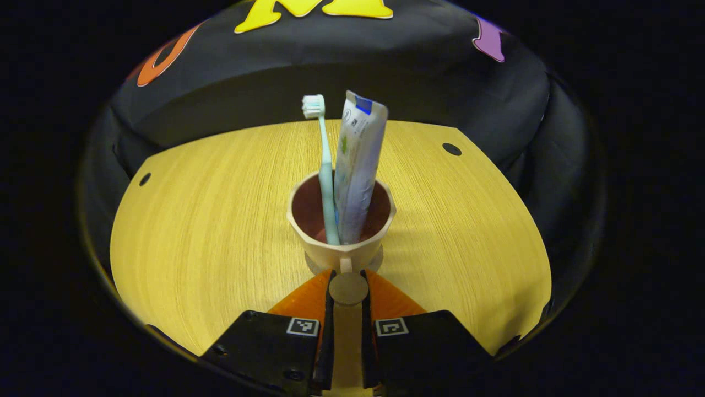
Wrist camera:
Subtracting the depth of the point at x=453, y=242 from that of the point at x=471, y=150 gives 18.5cm.
Measured from the camera, the closer of the point at x=209, y=152 and the point at x=270, y=89 is the point at x=270, y=89.
From where the picture was taken, the point at x=266, y=195 is about 33.8cm away.
Of the point at x=279, y=163 and the point at x=270, y=260, the shallower in depth is the point at x=270, y=260.
Going straight from the point at x=209, y=152 to the point at x=453, y=242 covers 69.8cm.
